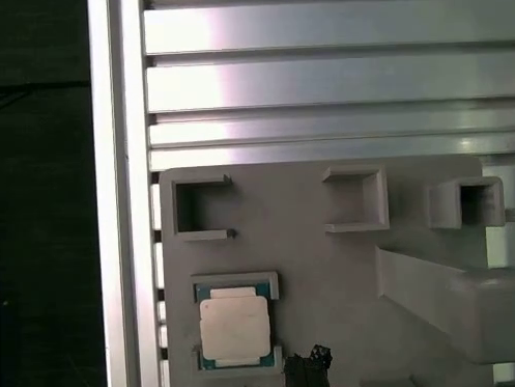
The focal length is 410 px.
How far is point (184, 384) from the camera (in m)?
0.271
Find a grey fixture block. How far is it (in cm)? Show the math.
Location: (485, 210)
Endpoints: (429, 205), (502, 200)
Size in pixels = √((502 - 429)² + (205 - 200)²) = 73 px
True size ≈ 4.3 cm
Depth = focal length · true size / size in pixels = 410 · 4.3 / 73 = 24.2 cm
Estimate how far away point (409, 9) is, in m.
0.283
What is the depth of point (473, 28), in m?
0.284
